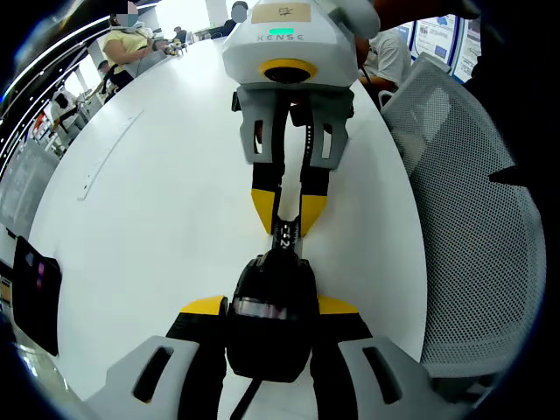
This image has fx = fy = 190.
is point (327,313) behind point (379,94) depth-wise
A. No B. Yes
A. No
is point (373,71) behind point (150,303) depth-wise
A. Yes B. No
A. Yes
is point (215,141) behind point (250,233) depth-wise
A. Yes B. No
A. Yes
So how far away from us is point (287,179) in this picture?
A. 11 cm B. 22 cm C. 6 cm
B. 22 cm
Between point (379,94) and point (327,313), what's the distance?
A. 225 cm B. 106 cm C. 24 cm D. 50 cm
B. 106 cm
